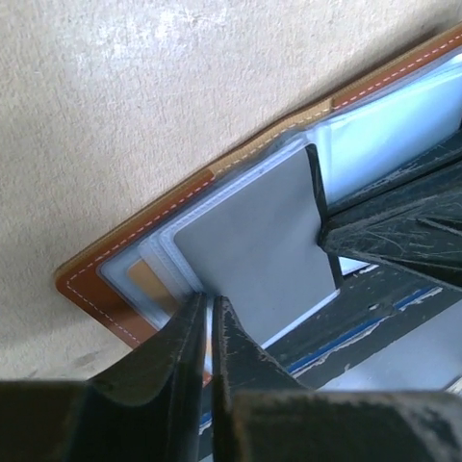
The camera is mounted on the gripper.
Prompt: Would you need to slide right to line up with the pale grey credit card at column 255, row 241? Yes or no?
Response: yes

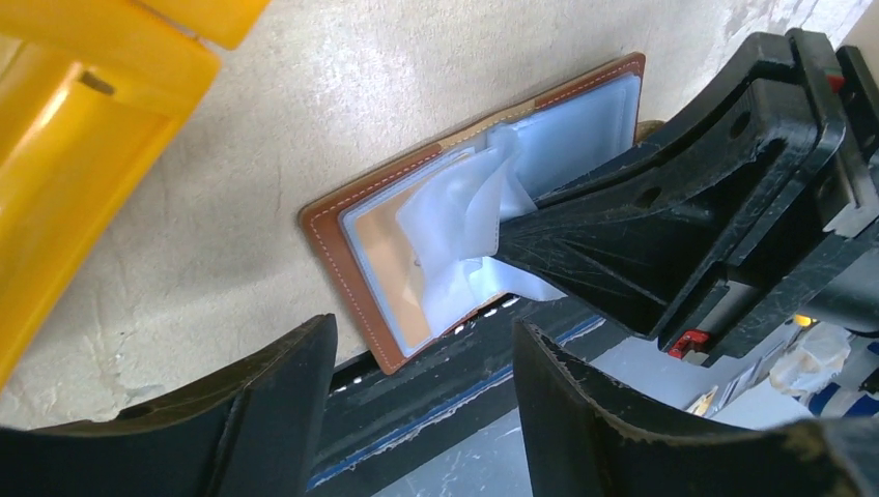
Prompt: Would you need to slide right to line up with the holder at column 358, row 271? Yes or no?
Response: no

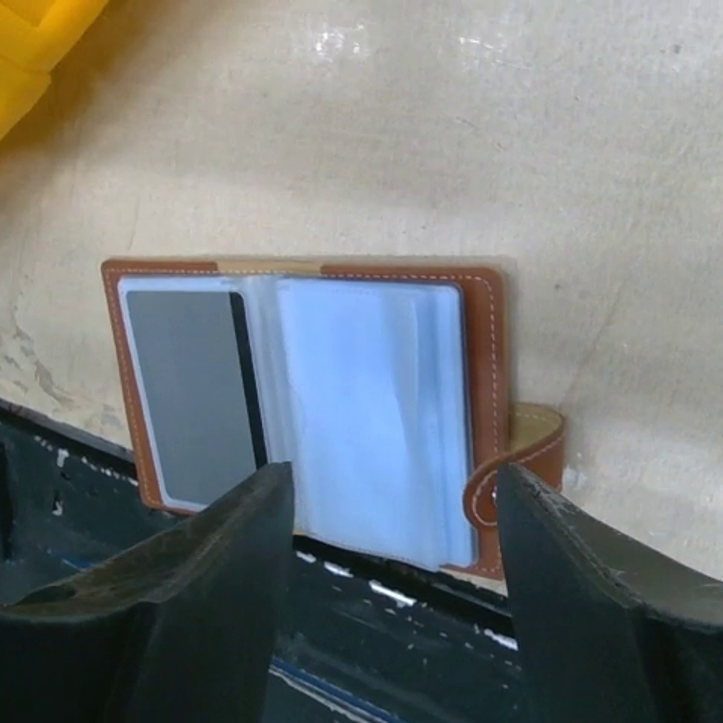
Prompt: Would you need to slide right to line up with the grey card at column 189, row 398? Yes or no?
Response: no

